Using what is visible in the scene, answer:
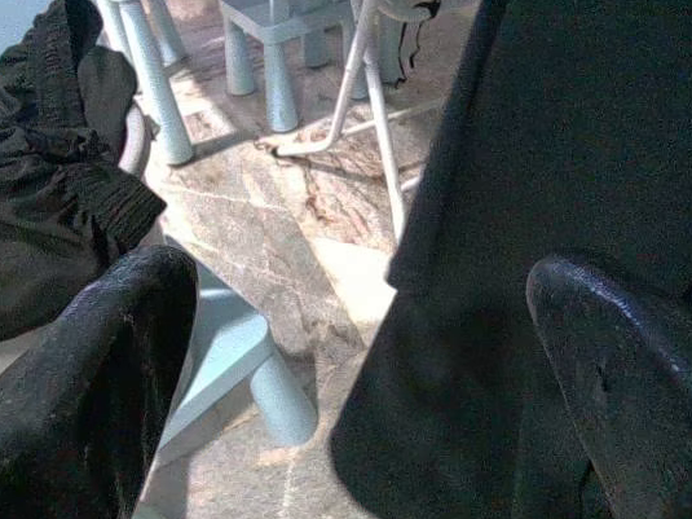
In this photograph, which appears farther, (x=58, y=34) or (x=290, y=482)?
(x=290, y=482)

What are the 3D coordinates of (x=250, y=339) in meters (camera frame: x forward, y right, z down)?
(0.653, -0.121, 0.100)

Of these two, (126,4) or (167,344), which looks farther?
(126,4)

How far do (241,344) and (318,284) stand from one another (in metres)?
0.42

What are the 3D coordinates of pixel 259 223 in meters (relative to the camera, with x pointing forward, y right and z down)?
(1.175, -0.198, -0.082)

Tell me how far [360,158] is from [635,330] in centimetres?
126.3

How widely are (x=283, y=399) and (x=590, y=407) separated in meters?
0.72

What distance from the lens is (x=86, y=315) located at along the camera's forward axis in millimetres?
67

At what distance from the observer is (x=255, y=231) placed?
1.16m

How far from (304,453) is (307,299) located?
0.983 ft

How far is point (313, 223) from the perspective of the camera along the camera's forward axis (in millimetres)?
1167

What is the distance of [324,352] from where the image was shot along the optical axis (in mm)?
957

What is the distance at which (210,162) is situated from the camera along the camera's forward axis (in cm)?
132.5

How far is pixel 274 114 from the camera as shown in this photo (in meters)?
1.36

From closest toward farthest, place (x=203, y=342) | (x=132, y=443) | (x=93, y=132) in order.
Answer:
(x=132, y=443) → (x=93, y=132) → (x=203, y=342)

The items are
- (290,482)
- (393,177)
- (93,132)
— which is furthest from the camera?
(393,177)

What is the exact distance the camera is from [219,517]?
2.576 feet

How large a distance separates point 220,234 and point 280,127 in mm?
380

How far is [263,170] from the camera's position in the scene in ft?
4.25

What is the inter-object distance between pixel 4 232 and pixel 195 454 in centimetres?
63.3

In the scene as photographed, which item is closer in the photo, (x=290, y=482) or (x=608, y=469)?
(x=608, y=469)

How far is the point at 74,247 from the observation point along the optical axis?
0.31 metres

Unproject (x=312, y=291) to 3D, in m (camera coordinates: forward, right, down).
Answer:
(1.044, -0.069, 0.064)
